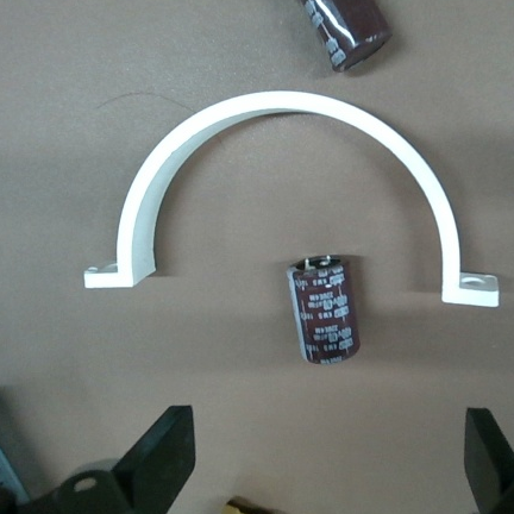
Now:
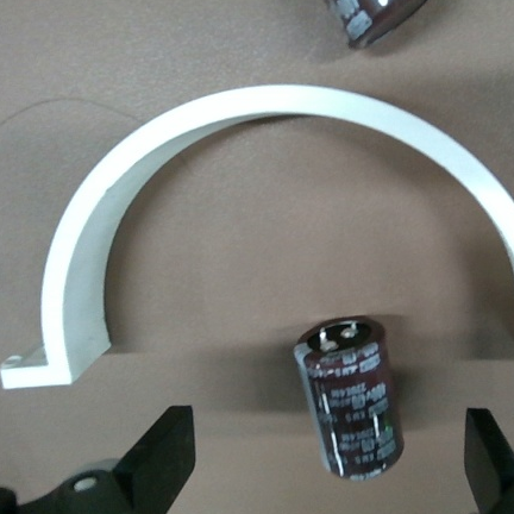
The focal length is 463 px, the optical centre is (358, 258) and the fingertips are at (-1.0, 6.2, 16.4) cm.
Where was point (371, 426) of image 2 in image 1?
[336, 324]
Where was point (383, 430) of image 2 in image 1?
[344, 328]
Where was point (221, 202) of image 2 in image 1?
[243, 170]
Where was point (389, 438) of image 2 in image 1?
[348, 335]
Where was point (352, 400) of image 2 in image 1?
[323, 303]
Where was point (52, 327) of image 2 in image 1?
[124, 245]
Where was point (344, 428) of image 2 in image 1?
[317, 324]
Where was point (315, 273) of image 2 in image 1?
[305, 222]
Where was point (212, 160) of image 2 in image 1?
[239, 140]
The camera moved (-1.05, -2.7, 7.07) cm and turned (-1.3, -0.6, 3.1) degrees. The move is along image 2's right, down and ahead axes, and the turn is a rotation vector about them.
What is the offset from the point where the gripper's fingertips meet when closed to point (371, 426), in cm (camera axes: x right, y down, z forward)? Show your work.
Same point in image 1: (336, 324)
Lens distortion: small
With the camera's turn undone = (336, 324) rotated by (1.3, 0.6, -3.1) degrees = (344, 314)
Disparity in y = 314 - 426 = -112 px
Pixels from centre = 314 - 258 = 56 px
Depth = (focal length * move down - pixels from centre * move ahead) / disparity = (463 * (-2.7) - 56 * 7.07) / (-112) = (-1250.1 - 395.92) / (-112) = -1646.02 / (-112) = 14.7 cm
Right of the camera = (x - centre x) * depth / focal length = (371 - 358) * 14.7 / 463 = 0.4 cm
Down from the camera = (y - centre y) * depth / focal length = (426 - 258) * 14.7 / 463 = 5.3 cm
Offset = (right, down, depth) - fingertips = (0.4, 5.3, 14.7) - (-1.0, 6.2, 16.4) = (1.4, -0.9, -1.7) cm
Between the fingers? yes
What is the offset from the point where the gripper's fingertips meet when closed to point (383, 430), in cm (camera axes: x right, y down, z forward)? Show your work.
Same point in image 1: (344, 328)
Lens distortion: small
With the camera's turn undone = (344, 328) rotated by (1.3, 0.6, -3.1) degrees = (352, 318)
Disparity in y = 318 - 430 = -112 px
Pixels from centre = 318 - 258 = 60 px
Depth = (focal length * move down - pixels from centre * move ahead) / disparity = (463 * (-2.7) - 60 * 7.07) / (-112) = (-1250.1 - 424.2) / (-112) = -1674.3 / (-112) = 14.9 cm
Right of the camera = (x - centre x) * depth / focal length = (383 - 358) * 14.9 / 463 = 0.8 cm
Down from the camera = (y - centre y) * depth / focal length = (430 - 258) * 14.9 / 463 = 5.5 cm
Offset = (right, down, depth) - fingertips = (0.8, 5.5, 14.9) - (-1.0, 6.2, 16.4) = (1.8, -0.7, -1.5) cm
Between the fingers? yes
